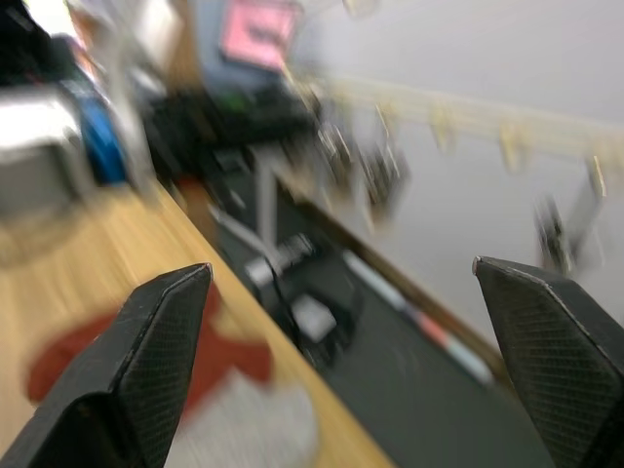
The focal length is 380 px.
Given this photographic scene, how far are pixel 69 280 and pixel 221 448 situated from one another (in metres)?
0.28

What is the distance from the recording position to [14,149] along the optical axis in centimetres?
17.7

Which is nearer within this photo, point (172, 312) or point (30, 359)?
point (172, 312)

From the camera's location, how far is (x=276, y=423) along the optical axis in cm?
30.5

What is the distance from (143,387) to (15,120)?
18.8 cm

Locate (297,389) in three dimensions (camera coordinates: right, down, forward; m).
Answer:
(-0.012, 0.138, 0.331)

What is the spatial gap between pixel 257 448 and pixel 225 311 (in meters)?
0.15

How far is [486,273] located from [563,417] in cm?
3.9

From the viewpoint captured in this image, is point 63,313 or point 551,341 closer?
point 551,341

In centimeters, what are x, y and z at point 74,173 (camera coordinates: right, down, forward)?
(-12.0, -3.0, 19.1)

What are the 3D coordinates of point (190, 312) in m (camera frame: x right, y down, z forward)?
(-0.028, 0.019, 0.089)

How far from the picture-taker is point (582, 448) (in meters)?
0.07

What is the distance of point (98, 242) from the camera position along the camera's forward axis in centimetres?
49.6

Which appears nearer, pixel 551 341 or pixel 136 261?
pixel 551 341

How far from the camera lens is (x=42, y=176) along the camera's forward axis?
187 millimetres

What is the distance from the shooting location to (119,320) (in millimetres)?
70

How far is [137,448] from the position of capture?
0.207 feet

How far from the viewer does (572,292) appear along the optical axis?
2.92 inches

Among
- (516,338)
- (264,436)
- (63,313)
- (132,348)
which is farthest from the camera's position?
(63,313)

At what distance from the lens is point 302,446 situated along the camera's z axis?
292mm

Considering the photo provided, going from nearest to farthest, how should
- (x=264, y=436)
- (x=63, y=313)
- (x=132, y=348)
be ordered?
1. (x=132, y=348)
2. (x=264, y=436)
3. (x=63, y=313)

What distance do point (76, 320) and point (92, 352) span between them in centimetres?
39.1

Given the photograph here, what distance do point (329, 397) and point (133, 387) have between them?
30.4cm
